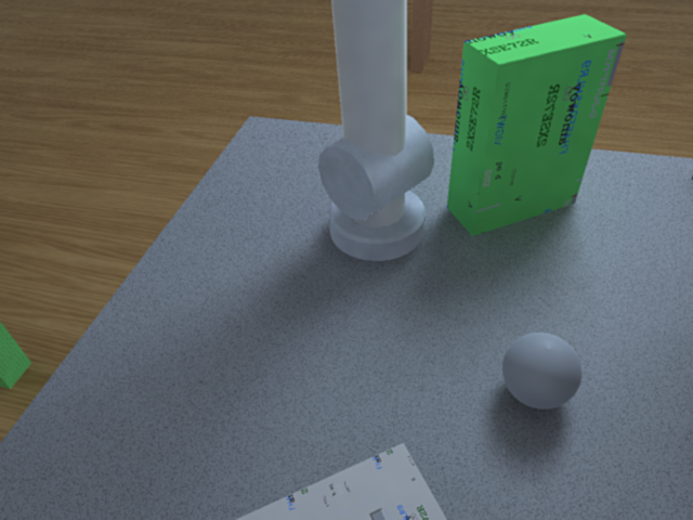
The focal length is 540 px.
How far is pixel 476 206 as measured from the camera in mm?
632

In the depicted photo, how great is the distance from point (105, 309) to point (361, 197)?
1.018ft

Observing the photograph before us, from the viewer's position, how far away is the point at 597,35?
55.1 centimetres

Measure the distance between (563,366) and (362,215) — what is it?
25.9 centimetres

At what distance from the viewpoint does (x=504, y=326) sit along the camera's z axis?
22.14 inches

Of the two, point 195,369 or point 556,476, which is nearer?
point 556,476

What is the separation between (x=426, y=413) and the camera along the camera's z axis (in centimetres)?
49.5

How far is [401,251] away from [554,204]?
0.702ft

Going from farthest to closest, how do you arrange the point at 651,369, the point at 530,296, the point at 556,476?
1. the point at 530,296
2. the point at 651,369
3. the point at 556,476

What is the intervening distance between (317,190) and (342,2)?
305 millimetres

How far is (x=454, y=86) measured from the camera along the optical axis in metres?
2.581

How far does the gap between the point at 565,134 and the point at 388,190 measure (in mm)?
216

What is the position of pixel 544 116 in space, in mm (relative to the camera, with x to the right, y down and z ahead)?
(211, -153, 580)

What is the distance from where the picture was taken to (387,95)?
0.524m

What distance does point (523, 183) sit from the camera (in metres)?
0.637

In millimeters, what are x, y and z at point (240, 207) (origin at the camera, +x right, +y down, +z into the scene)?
(-141, -70, 728)

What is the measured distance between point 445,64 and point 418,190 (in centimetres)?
224.3

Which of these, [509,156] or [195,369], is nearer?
[195,369]

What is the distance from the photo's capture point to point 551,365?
0.451m

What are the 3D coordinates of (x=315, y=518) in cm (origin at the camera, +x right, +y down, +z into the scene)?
(-2.3, 18.9, 39.9)

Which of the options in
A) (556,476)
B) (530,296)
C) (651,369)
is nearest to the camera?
(556,476)

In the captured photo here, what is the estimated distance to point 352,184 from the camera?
581 millimetres
